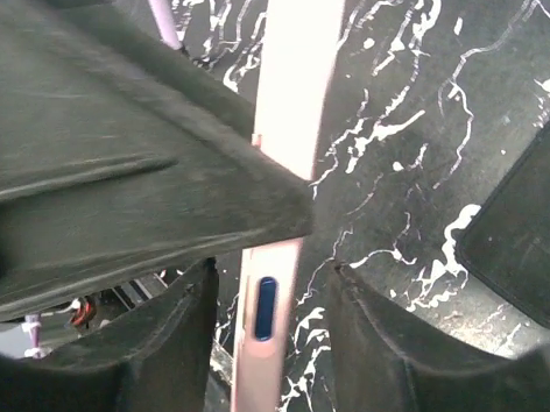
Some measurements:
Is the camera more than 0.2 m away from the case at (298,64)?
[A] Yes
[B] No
[B]
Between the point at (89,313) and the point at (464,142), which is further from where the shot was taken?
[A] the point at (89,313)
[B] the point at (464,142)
[A]
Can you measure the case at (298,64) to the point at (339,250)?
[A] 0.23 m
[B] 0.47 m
[A]
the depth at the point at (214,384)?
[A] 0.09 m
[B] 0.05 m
[A]
